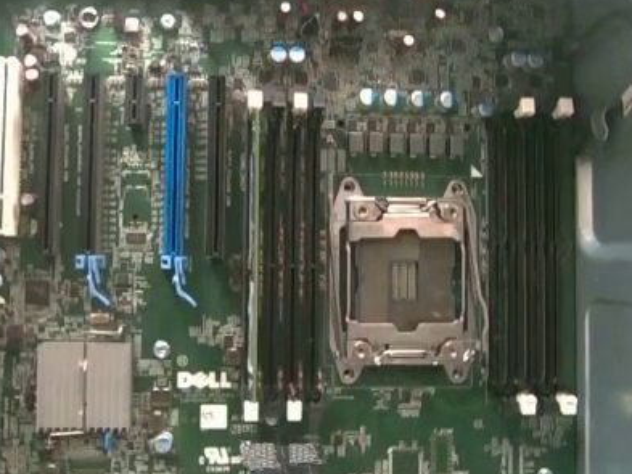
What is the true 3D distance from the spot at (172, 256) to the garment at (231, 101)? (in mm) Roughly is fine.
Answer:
Garment not visible.
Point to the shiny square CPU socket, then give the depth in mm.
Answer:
(404, 278), 327 mm
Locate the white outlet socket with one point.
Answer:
Not in this picture.
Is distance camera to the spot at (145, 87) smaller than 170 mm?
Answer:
No.
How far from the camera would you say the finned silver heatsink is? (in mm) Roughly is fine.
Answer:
294
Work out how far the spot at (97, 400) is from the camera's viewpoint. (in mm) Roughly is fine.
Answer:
295
